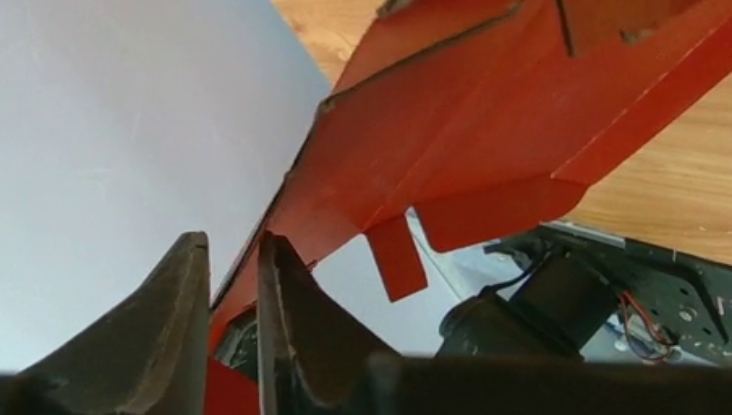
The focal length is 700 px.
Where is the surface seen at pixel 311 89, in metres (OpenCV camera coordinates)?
(-0.062, -0.132, 0.779)

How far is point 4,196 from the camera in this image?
0.637 meters

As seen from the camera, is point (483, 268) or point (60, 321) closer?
point (60, 321)

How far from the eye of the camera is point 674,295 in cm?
53.1

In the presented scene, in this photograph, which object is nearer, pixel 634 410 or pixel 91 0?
pixel 634 410

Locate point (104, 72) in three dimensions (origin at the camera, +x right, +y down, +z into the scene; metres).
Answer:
(-0.263, -0.136, 0.662)

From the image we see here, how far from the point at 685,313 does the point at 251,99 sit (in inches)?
17.49

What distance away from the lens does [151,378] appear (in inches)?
2.67

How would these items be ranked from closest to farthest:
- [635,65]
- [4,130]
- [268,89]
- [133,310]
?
1. [133,310]
2. [635,65]
3. [4,130]
4. [268,89]

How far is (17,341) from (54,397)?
0.732m

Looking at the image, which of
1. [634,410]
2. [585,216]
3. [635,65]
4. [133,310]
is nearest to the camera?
[634,410]

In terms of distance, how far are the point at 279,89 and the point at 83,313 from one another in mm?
320

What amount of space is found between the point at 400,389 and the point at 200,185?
0.726 m

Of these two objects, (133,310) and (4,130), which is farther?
(4,130)

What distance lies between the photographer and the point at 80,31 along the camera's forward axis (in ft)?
2.108

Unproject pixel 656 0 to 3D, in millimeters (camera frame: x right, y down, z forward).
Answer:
(50, -37, 131)

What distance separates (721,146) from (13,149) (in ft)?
1.890

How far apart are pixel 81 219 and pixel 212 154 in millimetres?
155

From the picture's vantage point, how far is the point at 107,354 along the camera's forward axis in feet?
0.250

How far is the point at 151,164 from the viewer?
0.705 metres

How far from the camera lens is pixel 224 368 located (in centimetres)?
24.5

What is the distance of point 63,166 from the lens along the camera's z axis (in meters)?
0.660

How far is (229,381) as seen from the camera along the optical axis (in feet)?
0.816
